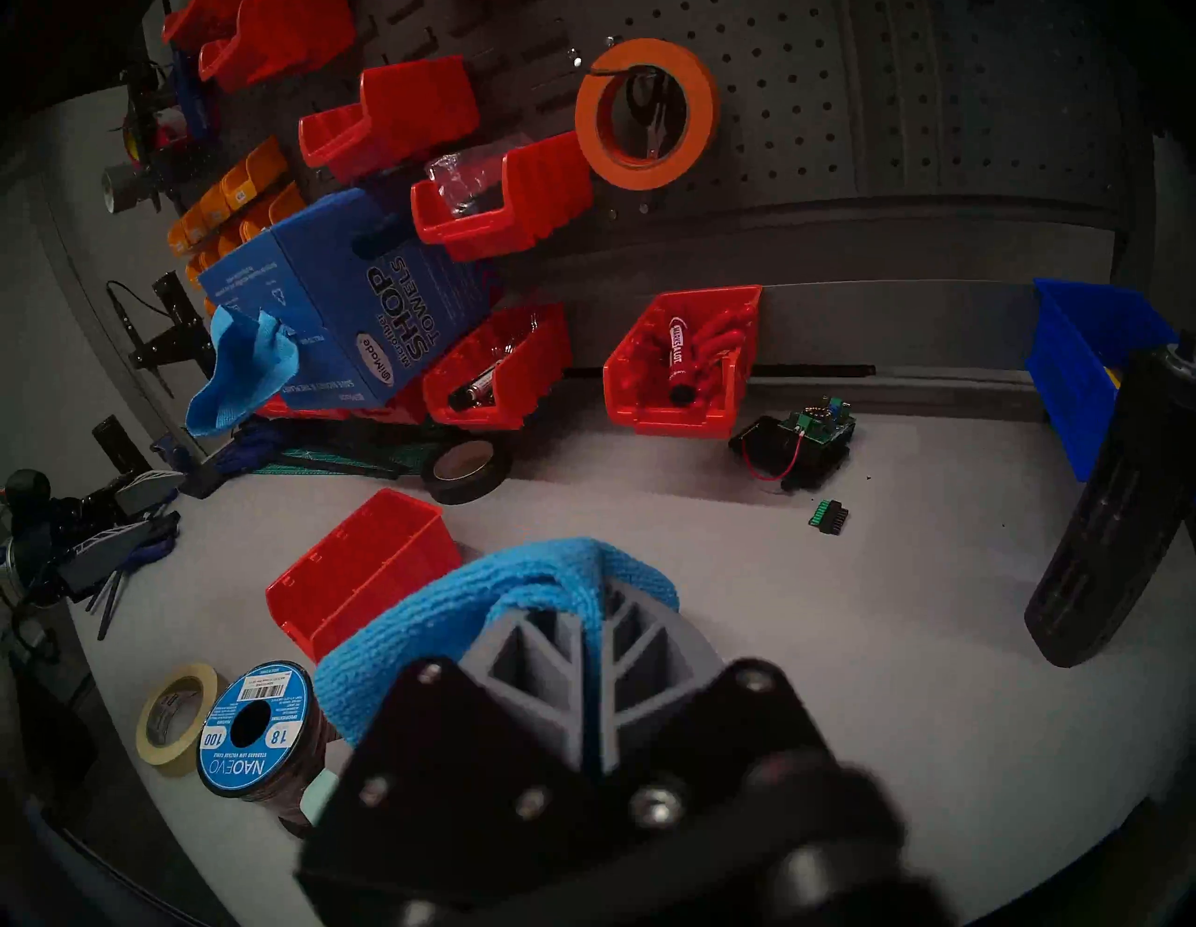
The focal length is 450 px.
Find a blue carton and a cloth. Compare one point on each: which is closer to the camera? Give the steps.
Blue carton: at (371, 304), depth ≈ 40.4 cm
Cloth: at (255, 355), depth ≈ 36.7 cm
Depths: 36.7 < 40.4
Closer to the camera: cloth
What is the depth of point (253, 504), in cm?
67.0
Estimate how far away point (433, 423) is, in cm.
68.4
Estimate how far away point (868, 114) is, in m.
0.30
